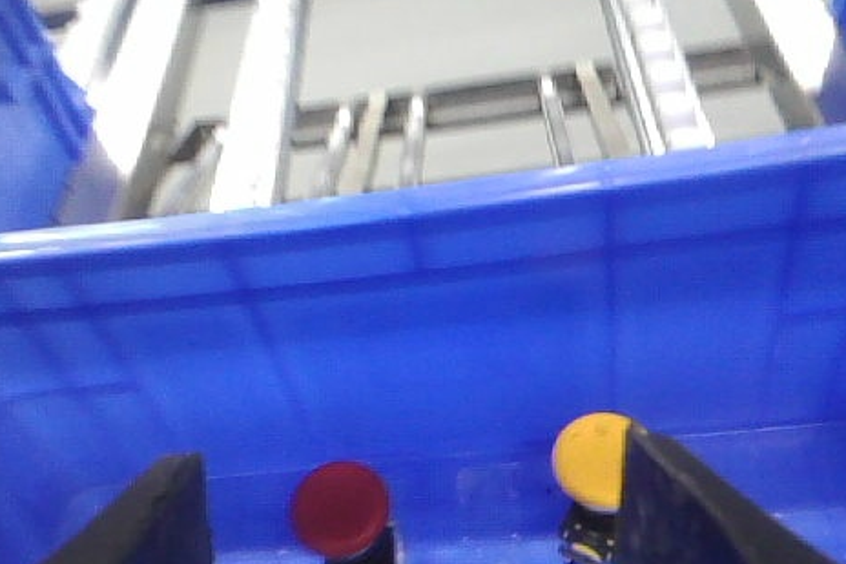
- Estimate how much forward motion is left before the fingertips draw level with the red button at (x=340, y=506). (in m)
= 0.187
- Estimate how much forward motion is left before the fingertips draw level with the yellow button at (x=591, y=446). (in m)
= 0.192
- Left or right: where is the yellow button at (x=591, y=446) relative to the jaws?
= right
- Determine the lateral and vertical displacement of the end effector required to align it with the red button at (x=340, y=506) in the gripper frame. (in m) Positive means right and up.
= (-0.025, -0.133)
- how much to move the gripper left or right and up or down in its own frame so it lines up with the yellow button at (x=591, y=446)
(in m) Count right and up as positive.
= (0.069, -0.109)
